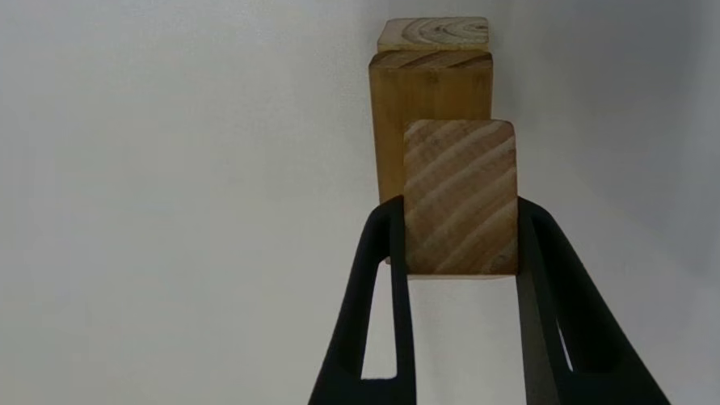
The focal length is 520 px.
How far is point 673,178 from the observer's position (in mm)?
173

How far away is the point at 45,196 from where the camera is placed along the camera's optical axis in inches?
8.75

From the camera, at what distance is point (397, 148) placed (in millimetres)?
124

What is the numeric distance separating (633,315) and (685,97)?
0.10m

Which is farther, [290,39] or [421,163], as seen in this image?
[290,39]

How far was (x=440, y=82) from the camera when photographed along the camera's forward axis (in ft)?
0.39

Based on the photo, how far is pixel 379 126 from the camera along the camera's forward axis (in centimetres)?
12.5

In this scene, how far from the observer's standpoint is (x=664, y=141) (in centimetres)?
16.7

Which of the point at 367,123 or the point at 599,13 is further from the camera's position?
the point at 367,123

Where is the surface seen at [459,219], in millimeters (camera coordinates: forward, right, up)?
(110, 21, -4)

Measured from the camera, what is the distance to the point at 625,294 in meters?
0.20

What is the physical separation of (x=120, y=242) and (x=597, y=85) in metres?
0.20

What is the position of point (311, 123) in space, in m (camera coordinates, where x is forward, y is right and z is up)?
(0.186, -0.016, 0.027)

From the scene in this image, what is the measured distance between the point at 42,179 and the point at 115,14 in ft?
0.26

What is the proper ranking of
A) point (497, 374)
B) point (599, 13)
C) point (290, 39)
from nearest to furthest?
point (599, 13) < point (290, 39) < point (497, 374)

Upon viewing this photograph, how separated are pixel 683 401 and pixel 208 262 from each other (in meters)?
0.23

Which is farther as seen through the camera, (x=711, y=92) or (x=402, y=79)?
(x=711, y=92)

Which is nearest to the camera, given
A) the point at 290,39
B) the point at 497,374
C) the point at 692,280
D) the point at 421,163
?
the point at 421,163

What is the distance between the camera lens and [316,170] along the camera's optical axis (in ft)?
0.64

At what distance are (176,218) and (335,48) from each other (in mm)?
98

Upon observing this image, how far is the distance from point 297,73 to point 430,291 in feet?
0.34

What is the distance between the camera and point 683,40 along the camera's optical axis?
15.0 centimetres

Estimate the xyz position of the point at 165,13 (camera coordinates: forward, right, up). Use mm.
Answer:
(174, -60, 59)
